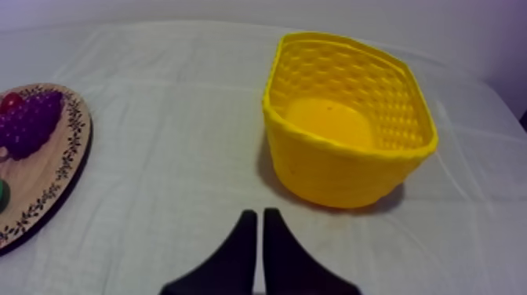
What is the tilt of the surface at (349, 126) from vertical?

approx. 90 deg

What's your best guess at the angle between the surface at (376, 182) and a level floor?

approx. 82 deg

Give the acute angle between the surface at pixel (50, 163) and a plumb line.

approx. 79 deg

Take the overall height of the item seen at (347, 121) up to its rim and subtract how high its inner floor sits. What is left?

approx. 10.3 cm

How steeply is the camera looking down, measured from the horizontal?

approx. 46 deg

